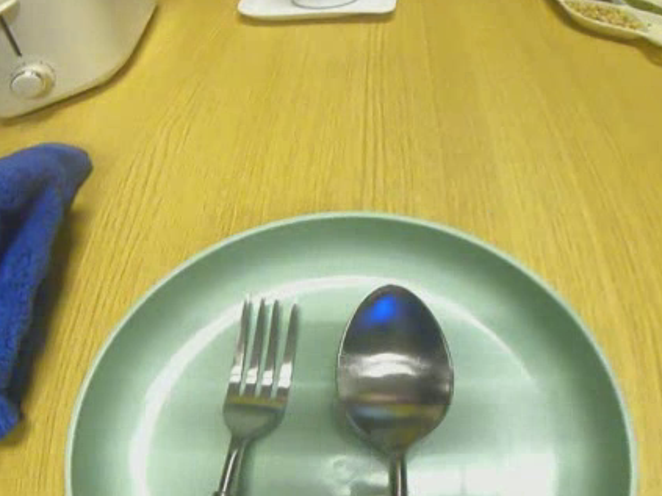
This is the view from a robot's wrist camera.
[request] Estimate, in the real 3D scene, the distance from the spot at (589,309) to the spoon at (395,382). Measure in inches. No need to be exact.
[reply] Somewhere around 4 inches.
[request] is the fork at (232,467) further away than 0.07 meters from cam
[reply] Yes
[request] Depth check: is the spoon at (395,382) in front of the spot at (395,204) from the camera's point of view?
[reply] Yes
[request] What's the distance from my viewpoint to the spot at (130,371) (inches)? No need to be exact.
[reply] That's 7 inches.
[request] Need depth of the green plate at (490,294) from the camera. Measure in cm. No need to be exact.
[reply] It's roughly 20 centimeters from the lens.
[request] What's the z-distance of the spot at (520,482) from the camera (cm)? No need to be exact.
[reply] 15 centimeters from the camera.
